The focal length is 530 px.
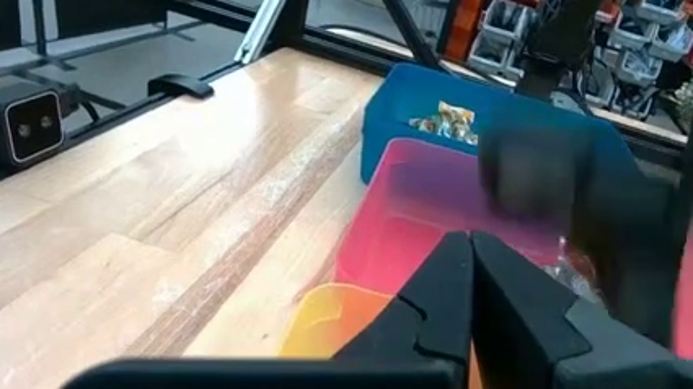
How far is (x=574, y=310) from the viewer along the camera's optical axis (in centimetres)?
6.8

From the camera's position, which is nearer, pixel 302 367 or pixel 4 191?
pixel 302 367

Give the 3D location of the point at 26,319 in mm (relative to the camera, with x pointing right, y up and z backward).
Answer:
(-157, -62, -289)

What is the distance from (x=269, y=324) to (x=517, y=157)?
0.197 meters

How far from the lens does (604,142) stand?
525mm

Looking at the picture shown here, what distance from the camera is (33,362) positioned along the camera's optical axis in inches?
10.58

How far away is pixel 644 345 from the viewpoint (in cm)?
5.8

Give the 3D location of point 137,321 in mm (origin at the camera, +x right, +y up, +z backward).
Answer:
(-108, -66, -298)

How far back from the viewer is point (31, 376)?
262 millimetres

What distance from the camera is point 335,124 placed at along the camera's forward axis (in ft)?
1.865

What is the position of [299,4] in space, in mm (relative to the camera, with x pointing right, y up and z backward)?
(-64, 265, -731)

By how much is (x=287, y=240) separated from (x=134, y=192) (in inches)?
4.51

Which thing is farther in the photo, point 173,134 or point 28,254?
point 173,134

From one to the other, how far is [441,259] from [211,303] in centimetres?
25.1

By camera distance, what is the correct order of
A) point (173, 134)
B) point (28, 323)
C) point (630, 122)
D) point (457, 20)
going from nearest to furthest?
1. point (28, 323)
2. point (173, 134)
3. point (630, 122)
4. point (457, 20)

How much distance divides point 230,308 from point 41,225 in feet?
0.436

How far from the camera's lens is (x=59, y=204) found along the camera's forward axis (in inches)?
14.61

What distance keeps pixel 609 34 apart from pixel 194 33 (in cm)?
225.3

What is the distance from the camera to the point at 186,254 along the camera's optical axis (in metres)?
0.350

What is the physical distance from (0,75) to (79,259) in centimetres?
227.7

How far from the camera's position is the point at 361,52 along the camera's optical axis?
0.758 meters

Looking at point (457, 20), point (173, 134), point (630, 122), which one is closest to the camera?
point (173, 134)

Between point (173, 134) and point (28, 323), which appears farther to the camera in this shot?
point (173, 134)
